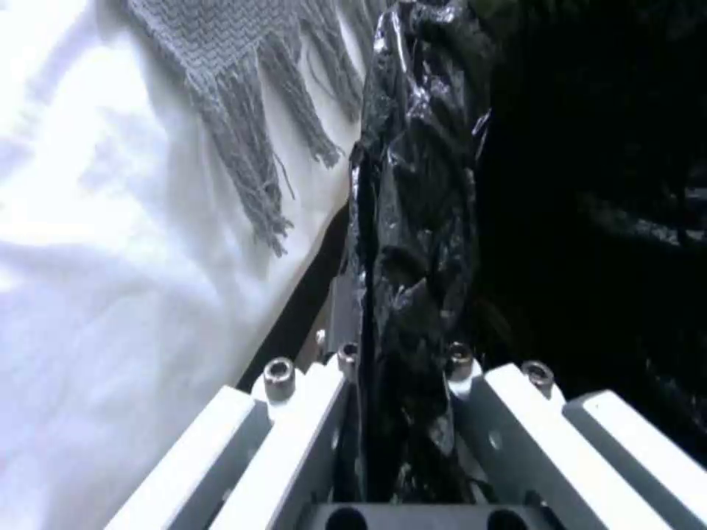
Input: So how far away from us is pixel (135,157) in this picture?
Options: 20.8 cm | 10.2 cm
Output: 20.8 cm
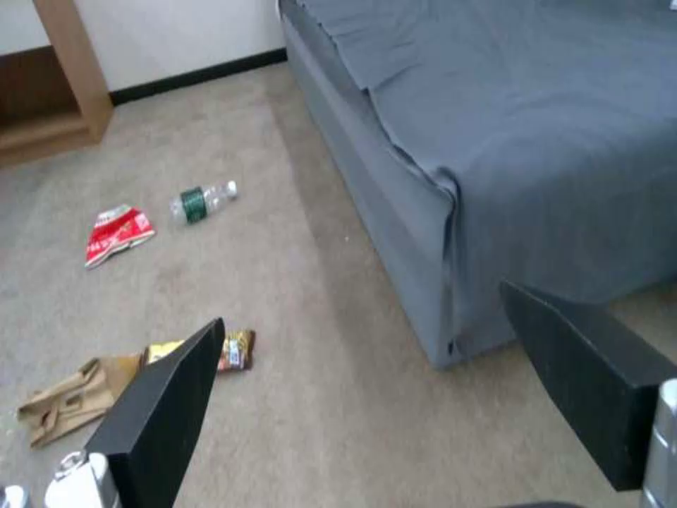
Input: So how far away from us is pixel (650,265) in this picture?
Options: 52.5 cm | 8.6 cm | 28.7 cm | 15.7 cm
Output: 52.5 cm
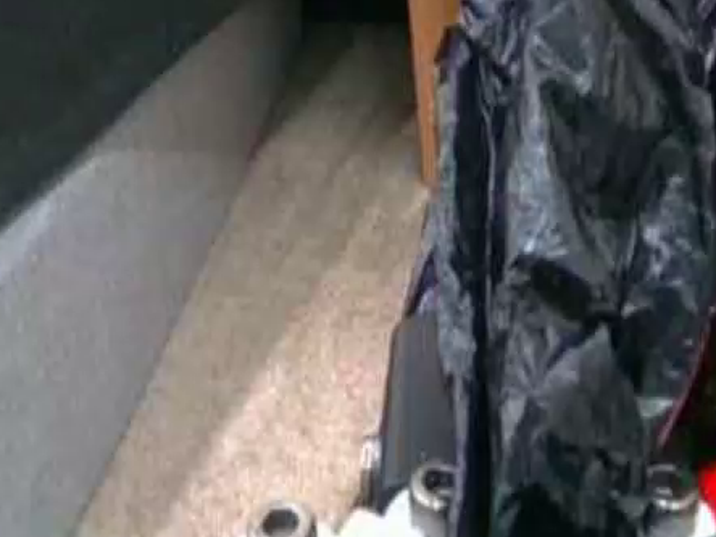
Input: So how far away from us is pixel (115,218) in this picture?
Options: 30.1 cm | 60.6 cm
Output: 60.6 cm
